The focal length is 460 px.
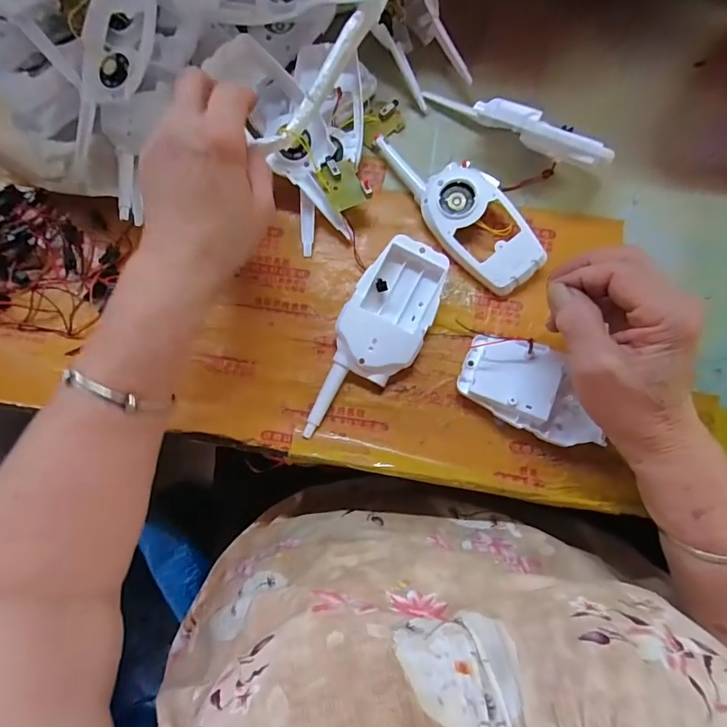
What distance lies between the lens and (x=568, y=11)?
0.449 metres

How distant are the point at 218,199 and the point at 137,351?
94 millimetres

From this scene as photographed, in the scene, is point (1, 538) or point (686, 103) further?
point (686, 103)

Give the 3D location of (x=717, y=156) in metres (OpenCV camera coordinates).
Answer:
(0.289, -0.169, 0.372)

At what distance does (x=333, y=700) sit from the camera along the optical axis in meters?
0.175

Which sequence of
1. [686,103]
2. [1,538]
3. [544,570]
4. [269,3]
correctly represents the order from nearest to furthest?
[1,538], [544,570], [269,3], [686,103]

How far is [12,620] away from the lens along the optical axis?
22.1 cm

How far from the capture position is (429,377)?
1.147 ft

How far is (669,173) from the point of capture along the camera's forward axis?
389mm

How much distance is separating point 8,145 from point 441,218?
0.315 metres

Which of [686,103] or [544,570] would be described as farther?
[686,103]

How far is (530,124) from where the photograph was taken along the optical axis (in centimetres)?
33.3

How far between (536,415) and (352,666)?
0.662 feet

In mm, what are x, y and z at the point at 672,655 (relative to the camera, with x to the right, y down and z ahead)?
(132, 124, 194)

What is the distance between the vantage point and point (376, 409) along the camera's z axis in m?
0.348

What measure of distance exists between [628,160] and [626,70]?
0.298 feet

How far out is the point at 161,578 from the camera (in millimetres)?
465

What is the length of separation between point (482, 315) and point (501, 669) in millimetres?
237

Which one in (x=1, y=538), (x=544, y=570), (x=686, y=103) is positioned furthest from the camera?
(x=686, y=103)

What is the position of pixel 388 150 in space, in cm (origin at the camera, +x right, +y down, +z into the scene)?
(2.1, -17.7, 37.9)

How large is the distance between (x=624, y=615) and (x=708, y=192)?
0.347 metres

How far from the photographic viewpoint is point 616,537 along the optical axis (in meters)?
0.384

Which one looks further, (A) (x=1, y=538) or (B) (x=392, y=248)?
(B) (x=392, y=248)
